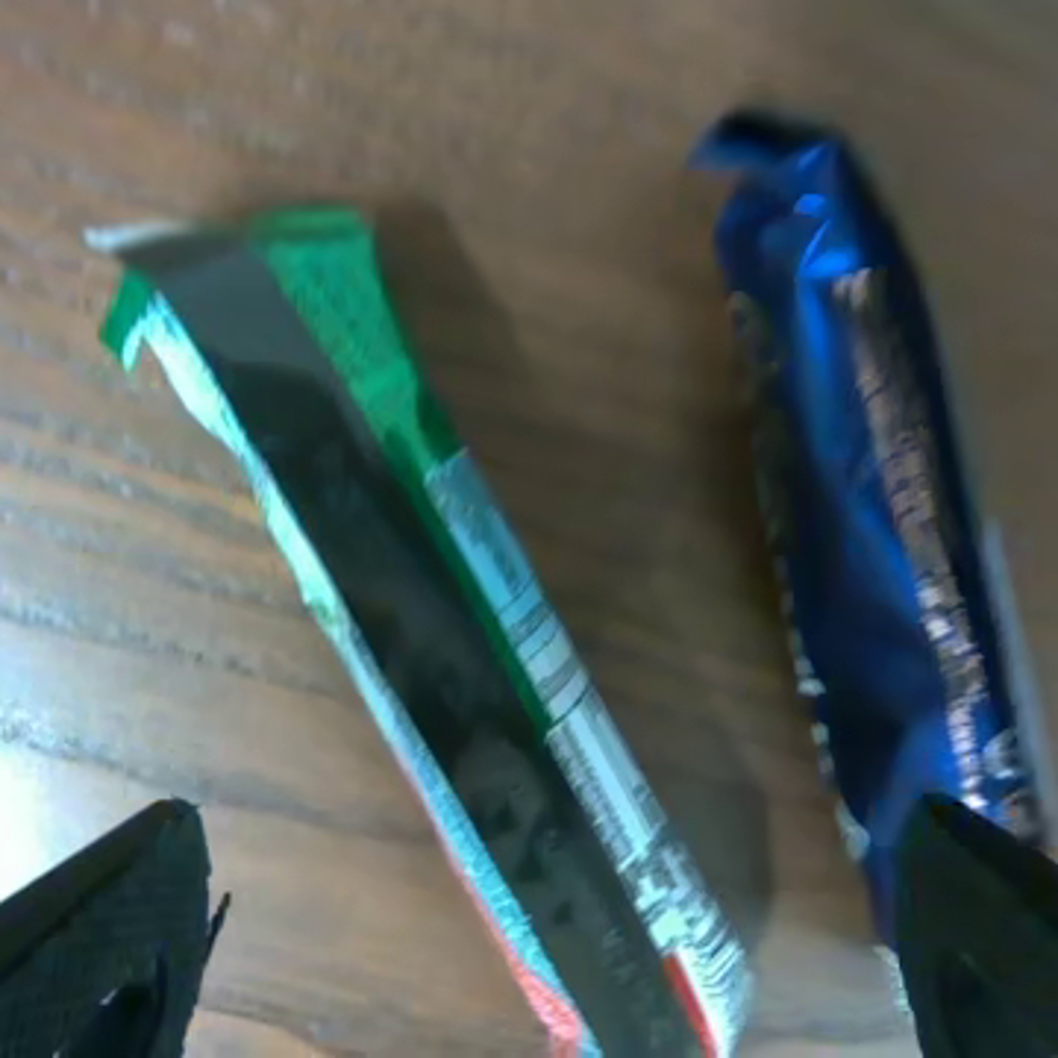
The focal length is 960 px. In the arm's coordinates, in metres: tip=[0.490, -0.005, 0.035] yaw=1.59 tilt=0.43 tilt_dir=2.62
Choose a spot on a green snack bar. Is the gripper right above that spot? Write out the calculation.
Green snack bar: pixel (415, 618)
Spot straight below the gripper: (506, 819)
Error right in the image ≈ -0.011 m
Error up in the image ≈ 0.023 m
Image right, in the arm's axes = (cos(yaw), sin(yaw)) = (cos(1.59), sin(1.59)) = (-0.019, 1.000)
Image up, in the arm's axes = (-sin(yaw), cos(yaw)) = (-1.000, -0.019)
Move = error right × image right + error up × image up = -0.011 × (-0.019, 1.000) + 0.023 × (-1.000, -0.019) = (-0.023, -0.011) m
New position = tip + move = (0.490, -0.005) + (-0.023, -0.011) = (0.467, -0.016) m
Length of the move = √((-0.023)² + (-0.011)²) = 0.025 m
Lined up (within 0.02 m)? 0.025 ≥ 0.02, so no
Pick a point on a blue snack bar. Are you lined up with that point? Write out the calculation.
Blue snack bar: pixel (871, 559)
Spot straight below the gripper: (506, 819)
Error right in the image ≈ 0.049 m
Error up in the image ≈ 0.029 m
Image right, in the arm's axes = (cos(yaw), sin(yaw)) = (cos(1.59), sin(1.59)) = (-0.019, 1.000)
Image up, in the arm's axes = (-sin(yaw), cos(yaw)) = (-1.000, -0.019)
Move = error right × image right + error up × image up = 0.049 × (-0.019, 1.000) + 0.029 × (-1.000, -0.019) = (-0.030, 0.048) m
New position = tip + move = (0.490, -0.005) + (-0.030, 0.048) = (0.460, 0.043) m
Length of the move = √((-0.030)² + 0.048²) = 0.057 m
Lined up (within 0.02 m)? 0.057 ≥ 0.02, so no
